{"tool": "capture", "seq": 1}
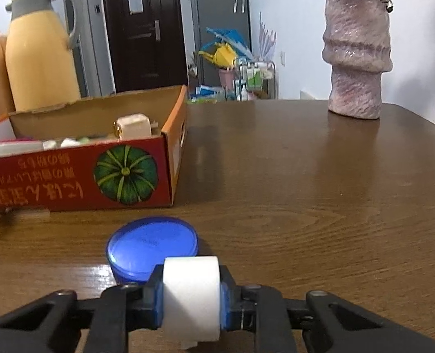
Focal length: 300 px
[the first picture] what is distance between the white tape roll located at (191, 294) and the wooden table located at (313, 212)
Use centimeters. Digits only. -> 18.3
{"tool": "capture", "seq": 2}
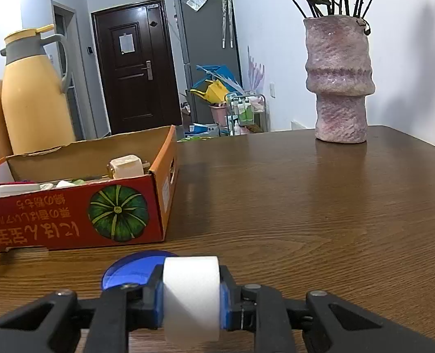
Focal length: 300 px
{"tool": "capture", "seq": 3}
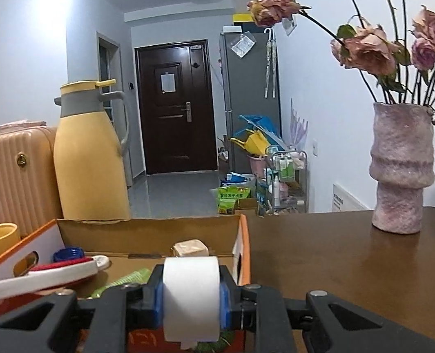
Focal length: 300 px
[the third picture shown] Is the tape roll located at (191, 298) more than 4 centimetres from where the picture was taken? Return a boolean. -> true
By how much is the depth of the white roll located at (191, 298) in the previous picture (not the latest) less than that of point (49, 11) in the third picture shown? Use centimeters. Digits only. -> 226.3
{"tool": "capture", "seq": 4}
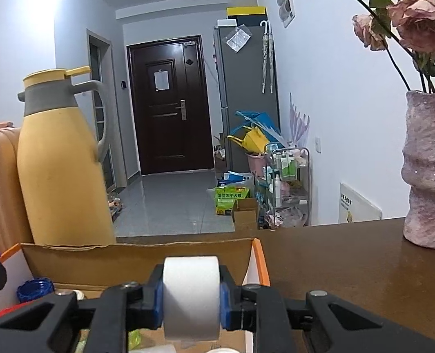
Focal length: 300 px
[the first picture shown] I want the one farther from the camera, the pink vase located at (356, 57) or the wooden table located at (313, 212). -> pink vase
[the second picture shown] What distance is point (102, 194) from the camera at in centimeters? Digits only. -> 26.0
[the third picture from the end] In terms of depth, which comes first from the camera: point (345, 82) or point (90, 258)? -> point (90, 258)
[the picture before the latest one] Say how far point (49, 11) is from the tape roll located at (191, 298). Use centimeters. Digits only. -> 327.5
